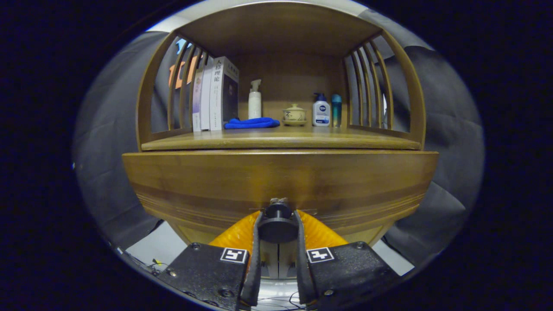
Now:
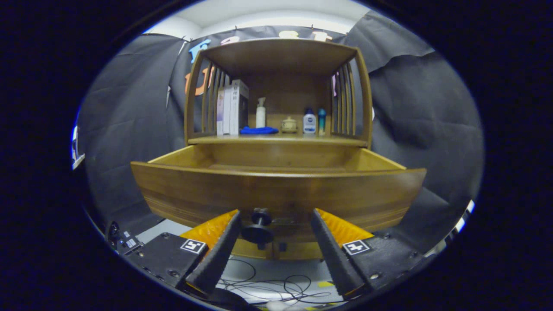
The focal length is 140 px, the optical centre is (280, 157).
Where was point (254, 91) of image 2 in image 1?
[247, 75]
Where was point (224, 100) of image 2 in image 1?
[202, 84]
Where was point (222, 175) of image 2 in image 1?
moved
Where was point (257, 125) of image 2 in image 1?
[250, 116]
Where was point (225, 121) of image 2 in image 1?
[204, 112]
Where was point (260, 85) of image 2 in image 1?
[253, 66]
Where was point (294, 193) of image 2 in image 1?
moved
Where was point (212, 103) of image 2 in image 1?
[187, 89]
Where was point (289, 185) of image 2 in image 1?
moved
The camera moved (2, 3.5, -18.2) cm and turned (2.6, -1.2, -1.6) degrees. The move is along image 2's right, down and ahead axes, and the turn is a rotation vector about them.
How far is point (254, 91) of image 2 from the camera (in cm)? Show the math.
In image 1: (247, 75)
Lens distortion: too large to triangulate
Depth by eye: about 62.9 cm
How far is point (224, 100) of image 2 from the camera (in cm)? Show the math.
In image 1: (202, 84)
Lens distortion: too large to triangulate
Depth by eye: about 49.9 cm
